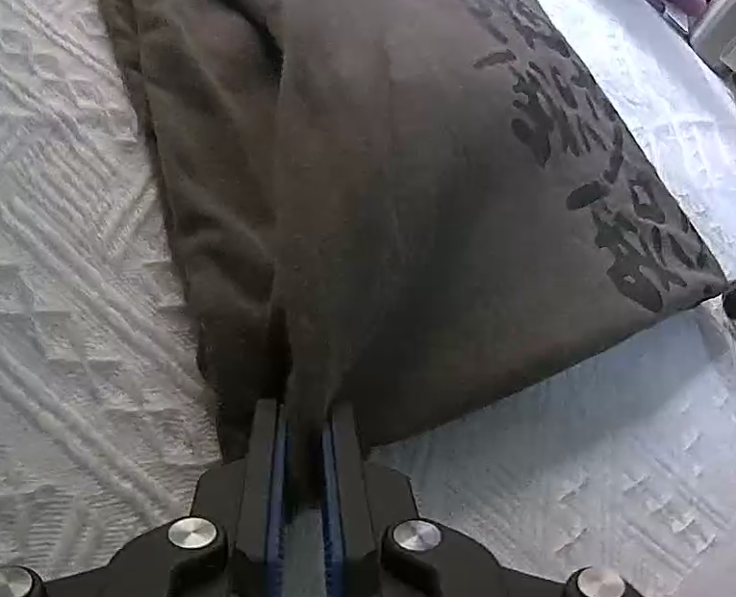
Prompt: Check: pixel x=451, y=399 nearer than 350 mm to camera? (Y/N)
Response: Y

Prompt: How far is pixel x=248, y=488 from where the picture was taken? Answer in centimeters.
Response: 8.8 cm

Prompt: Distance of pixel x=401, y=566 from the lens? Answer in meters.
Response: 0.075 m

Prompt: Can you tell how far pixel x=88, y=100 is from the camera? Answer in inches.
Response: 6.1 in

